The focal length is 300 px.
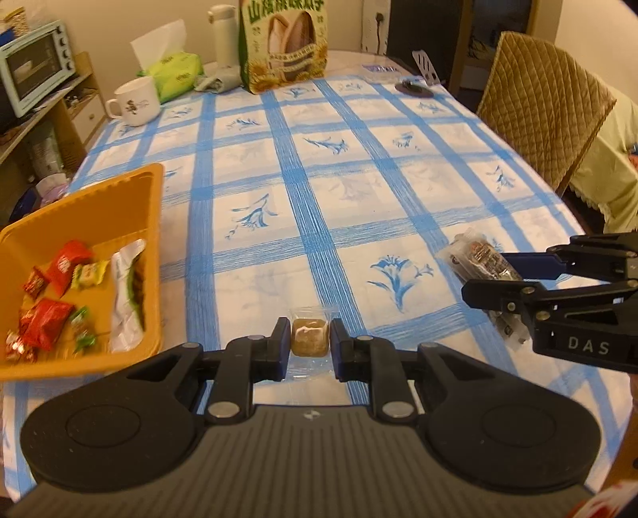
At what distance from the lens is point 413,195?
33.8 cm

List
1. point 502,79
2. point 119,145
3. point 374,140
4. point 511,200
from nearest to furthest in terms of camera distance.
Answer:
point 511,200 → point 374,140 → point 119,145 → point 502,79

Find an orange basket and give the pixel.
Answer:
[148, 222]

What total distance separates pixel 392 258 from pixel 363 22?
1.213 metres

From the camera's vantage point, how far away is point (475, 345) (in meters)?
0.221

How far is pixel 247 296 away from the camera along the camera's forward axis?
0.840 feet

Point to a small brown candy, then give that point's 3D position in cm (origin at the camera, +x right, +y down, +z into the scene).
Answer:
(310, 341), at (-0.1, 4.1, 13.3)

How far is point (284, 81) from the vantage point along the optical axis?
54.8cm

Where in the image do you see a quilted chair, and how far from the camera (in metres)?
(546,103), 0.581 metres

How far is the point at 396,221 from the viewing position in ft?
1.018

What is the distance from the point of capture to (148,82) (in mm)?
434

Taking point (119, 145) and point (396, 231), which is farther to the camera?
point (119, 145)

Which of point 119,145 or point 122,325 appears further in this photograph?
point 119,145

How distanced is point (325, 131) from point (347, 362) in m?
0.402

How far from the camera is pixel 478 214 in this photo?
320mm

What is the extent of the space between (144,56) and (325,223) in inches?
22.74

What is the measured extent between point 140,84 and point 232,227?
0.434 metres

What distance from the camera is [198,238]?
298mm

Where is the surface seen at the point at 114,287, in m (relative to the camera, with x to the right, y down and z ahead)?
(-0.190, 0.034, 0.240)

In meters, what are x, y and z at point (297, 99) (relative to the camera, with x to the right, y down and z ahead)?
(-0.027, -0.287, 0.508)
